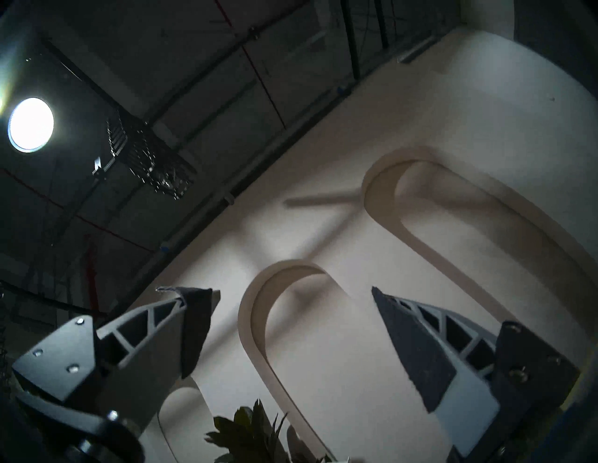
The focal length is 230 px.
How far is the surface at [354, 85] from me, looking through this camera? 2.260 metres
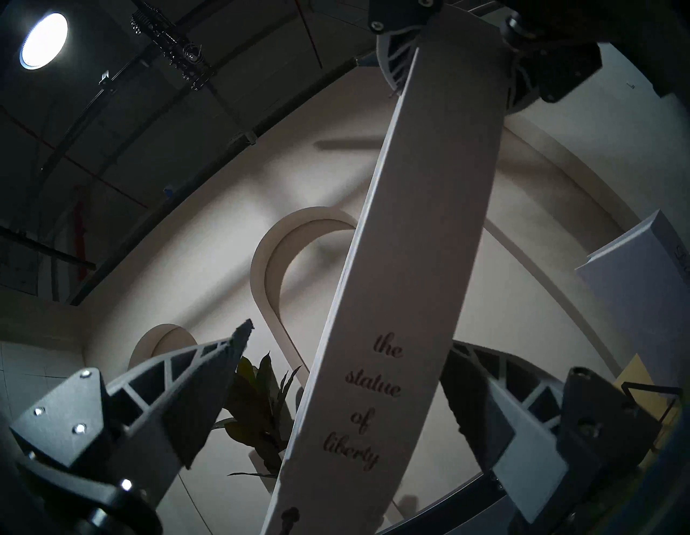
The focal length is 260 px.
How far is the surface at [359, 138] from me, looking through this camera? 1.754 metres
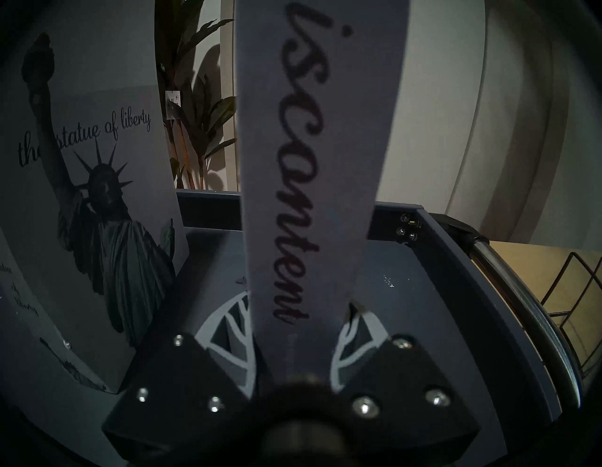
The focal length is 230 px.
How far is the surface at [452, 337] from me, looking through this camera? 0.181 metres
